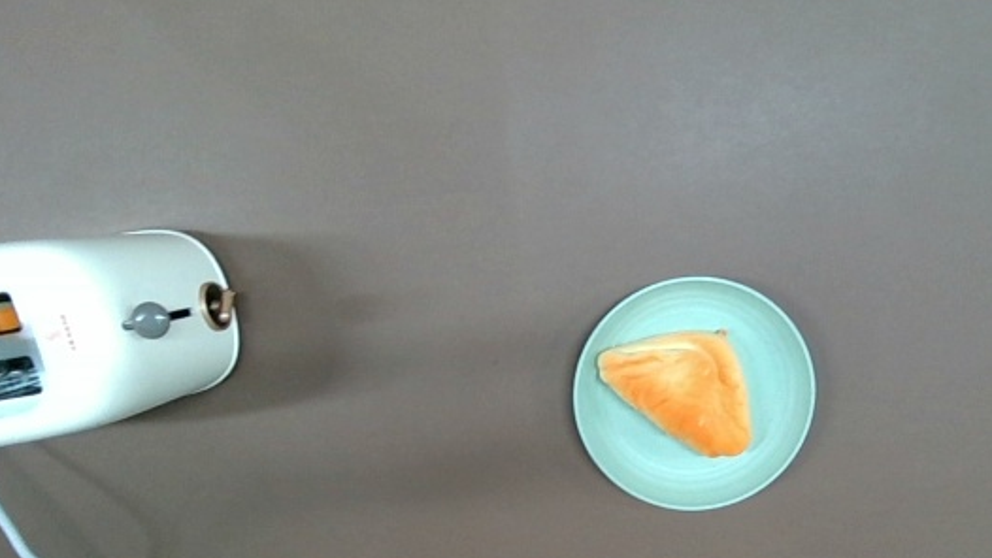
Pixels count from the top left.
If a vertical line swept across the image from left to right, which would it hit last: the orange pastry or the toaster button @ [149, 319]?
the orange pastry
When the orange pastry is pulled away from the white toaster, which side of the orange pastry goes last, left or right?
left
Is it a mistake to think the pale green plate @ [781, 432] is smaller in real life than the orange pastry?
yes
